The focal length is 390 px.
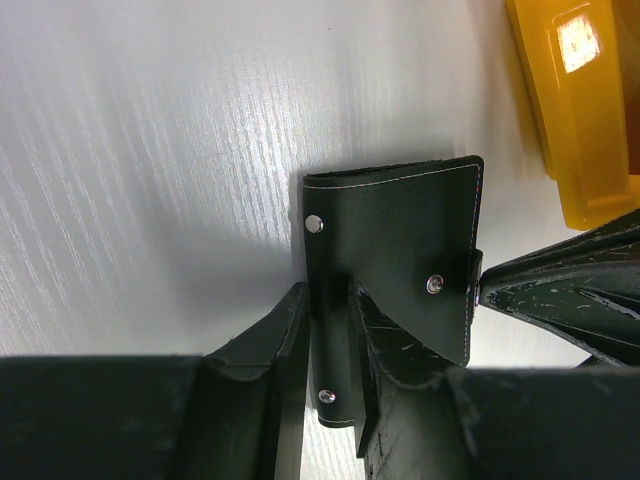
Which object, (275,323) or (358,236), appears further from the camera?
(358,236)

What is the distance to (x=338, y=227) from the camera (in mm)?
137

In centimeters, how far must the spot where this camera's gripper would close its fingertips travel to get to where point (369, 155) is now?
5.5

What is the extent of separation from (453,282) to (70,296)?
141 mm

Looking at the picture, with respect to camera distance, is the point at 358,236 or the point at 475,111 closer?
the point at 358,236

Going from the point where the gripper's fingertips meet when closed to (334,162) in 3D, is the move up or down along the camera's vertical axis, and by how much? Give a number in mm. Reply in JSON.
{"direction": "up", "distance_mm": 48}

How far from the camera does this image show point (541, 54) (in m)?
0.148

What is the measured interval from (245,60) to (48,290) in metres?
0.088

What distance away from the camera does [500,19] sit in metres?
0.171

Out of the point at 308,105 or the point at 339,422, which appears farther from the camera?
the point at 339,422

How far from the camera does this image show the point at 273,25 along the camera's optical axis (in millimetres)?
121

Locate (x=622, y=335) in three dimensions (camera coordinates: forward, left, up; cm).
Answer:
(14.5, -11.2, -3.6)

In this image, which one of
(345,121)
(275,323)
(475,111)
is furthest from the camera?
(475,111)

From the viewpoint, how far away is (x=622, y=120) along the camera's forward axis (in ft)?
0.526

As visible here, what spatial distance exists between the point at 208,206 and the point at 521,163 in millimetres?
164

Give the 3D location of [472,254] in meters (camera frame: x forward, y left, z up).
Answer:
(0.171, -0.065, -0.006)

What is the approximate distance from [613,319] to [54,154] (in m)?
0.190

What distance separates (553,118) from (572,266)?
0.217 ft

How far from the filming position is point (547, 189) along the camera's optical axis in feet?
0.732

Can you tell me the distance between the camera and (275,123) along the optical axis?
0.130 metres

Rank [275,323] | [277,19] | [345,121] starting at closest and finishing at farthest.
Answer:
[275,323] < [277,19] < [345,121]

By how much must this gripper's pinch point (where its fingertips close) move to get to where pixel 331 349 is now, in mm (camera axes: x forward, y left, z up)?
(2, -2, -23)

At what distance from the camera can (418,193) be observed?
14.8cm

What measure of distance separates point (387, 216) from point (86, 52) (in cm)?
10.3

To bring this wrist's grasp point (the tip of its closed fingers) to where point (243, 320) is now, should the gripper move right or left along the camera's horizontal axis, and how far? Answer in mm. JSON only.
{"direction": "left", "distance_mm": 31}

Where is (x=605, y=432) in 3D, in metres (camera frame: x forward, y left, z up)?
(0.030, -0.022, -0.015)

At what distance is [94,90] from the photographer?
0.101m
